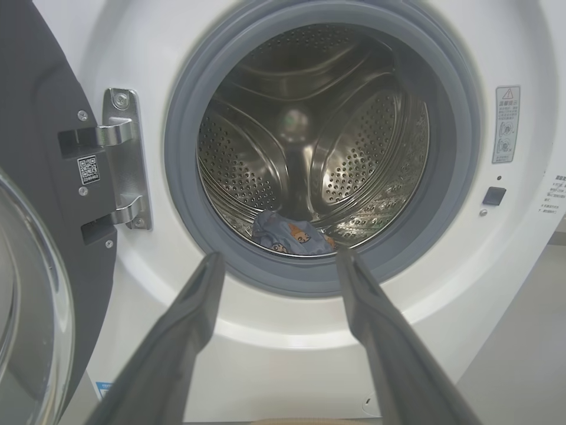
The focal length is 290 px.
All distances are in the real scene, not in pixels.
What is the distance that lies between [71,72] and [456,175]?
36.5cm

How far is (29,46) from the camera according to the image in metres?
0.164

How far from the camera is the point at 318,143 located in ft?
2.055

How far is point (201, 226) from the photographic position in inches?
12.91

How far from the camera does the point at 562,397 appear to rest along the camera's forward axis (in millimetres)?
600

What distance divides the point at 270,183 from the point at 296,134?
0.128 meters

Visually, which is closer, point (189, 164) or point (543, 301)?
point (189, 164)

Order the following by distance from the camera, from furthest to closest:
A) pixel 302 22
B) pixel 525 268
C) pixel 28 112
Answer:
pixel 525 268 → pixel 302 22 → pixel 28 112

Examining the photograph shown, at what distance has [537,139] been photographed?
0.295 meters

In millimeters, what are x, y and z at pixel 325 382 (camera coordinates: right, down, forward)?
(66, 264, 450)

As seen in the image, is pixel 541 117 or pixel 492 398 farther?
pixel 492 398

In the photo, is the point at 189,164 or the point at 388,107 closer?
the point at 189,164

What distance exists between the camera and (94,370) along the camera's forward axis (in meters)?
0.404

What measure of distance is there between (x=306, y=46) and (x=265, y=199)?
0.337m

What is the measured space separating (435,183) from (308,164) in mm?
334

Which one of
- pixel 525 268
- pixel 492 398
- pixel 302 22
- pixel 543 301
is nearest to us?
pixel 302 22

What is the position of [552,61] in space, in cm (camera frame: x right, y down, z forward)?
(25.1, -14.0, 24.9)

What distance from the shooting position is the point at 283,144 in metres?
0.624

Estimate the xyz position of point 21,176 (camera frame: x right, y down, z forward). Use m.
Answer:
(-0.165, -0.023, 0.177)

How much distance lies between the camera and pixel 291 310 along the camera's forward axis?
1.314 feet

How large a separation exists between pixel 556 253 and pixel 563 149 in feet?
3.995

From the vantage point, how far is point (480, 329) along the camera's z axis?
414 millimetres

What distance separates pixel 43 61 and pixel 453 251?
1.449 ft
